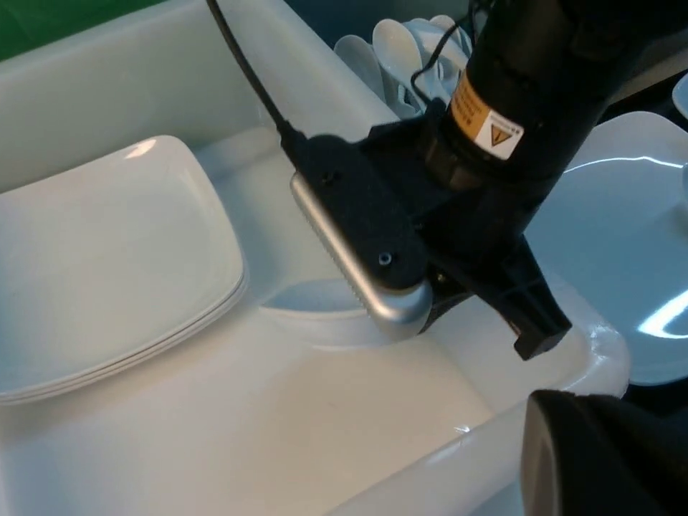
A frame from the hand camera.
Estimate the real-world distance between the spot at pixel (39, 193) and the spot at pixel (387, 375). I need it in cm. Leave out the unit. 38.2
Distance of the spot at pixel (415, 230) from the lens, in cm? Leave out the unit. 25.1
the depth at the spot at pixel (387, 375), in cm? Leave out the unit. 49.5
